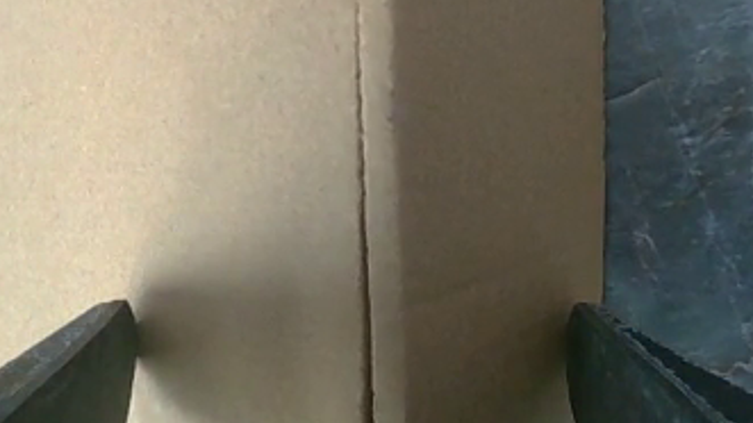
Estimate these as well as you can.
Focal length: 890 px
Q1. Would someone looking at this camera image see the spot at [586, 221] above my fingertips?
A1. Yes.

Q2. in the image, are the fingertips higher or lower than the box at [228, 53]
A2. Lower.

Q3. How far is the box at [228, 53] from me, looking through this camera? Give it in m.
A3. Roughly 0.129 m.

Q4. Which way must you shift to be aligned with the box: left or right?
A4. Left.

